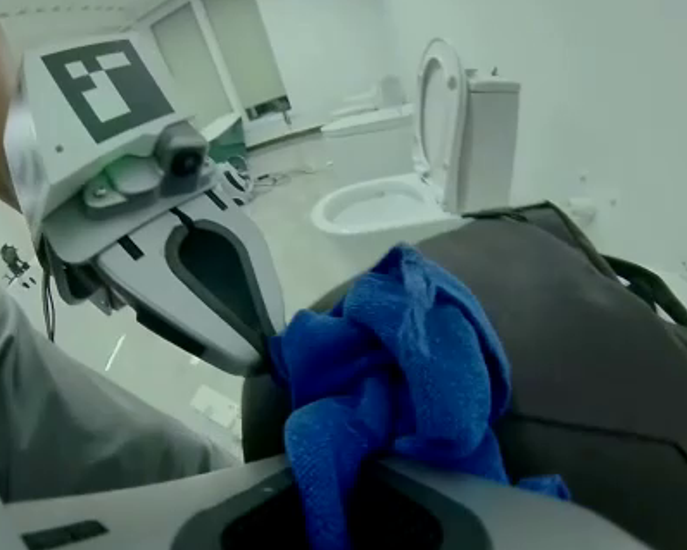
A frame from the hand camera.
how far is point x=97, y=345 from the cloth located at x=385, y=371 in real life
I'd say 215.1 cm.
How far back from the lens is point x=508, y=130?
Somewhere near 54.7 cm.
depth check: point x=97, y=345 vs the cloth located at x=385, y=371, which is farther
Point x=97, y=345, I'd say.
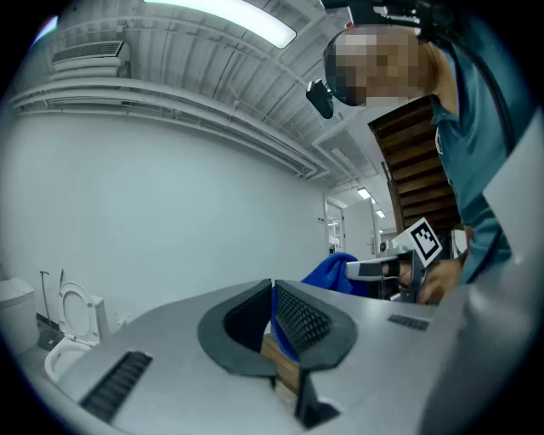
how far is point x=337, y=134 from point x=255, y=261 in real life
I'd say 208.6 cm.
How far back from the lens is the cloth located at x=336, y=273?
Somewhere near 17.6 cm.
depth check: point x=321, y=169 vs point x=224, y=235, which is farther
Point x=321, y=169, I'd say.
